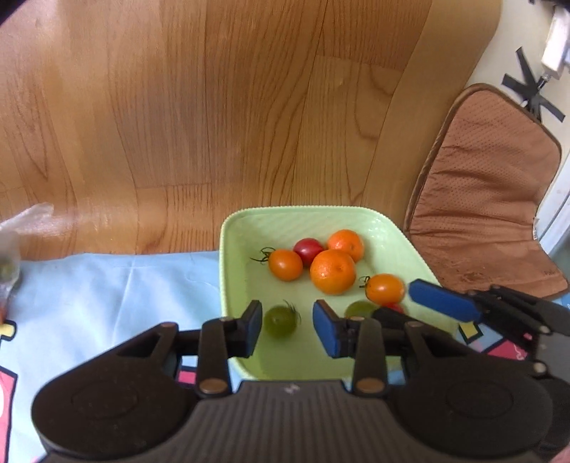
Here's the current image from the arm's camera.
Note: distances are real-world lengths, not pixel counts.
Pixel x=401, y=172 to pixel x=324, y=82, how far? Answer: 0.151 meters
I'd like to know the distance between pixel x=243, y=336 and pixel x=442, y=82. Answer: 0.289 meters
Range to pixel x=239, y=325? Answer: 0.108 meters
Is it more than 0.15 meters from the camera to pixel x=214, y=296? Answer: yes
